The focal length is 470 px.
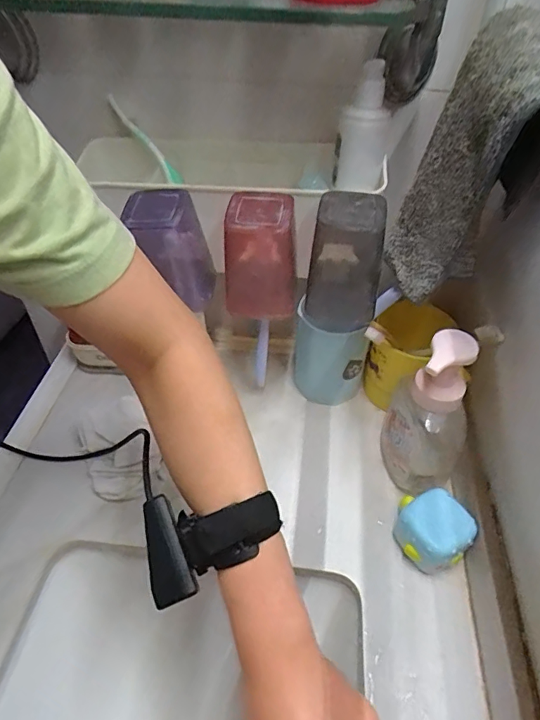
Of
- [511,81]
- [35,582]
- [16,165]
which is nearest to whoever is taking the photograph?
[16,165]

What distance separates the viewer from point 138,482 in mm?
456

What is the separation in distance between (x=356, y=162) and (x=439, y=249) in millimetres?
118

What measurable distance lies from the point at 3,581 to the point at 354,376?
1.269 feet

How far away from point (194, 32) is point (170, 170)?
121mm

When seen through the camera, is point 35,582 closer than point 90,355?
Yes

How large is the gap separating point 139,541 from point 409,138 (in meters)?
0.48

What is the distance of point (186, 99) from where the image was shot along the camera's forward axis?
454 mm

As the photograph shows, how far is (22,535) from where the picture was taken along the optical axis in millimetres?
446

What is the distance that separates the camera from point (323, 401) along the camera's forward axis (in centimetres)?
54.6

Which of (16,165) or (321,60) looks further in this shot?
(321,60)

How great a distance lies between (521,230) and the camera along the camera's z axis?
0.37 metres

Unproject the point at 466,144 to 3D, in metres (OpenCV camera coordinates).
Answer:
(0.136, -0.149, 0.327)

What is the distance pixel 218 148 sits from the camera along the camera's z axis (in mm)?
459

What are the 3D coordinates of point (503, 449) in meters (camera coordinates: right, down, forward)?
(0.204, 0.078, 0.412)

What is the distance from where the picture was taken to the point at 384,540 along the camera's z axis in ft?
1.42

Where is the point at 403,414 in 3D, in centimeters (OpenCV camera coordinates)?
(12.3, 5.0, 43.3)

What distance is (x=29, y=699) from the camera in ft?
1.37

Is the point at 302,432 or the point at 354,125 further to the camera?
the point at 302,432

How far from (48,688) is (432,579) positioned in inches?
14.12

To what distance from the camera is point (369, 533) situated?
440 millimetres

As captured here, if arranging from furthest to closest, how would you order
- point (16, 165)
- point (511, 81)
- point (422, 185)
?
point (422, 185) → point (511, 81) → point (16, 165)

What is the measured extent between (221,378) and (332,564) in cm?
21.5
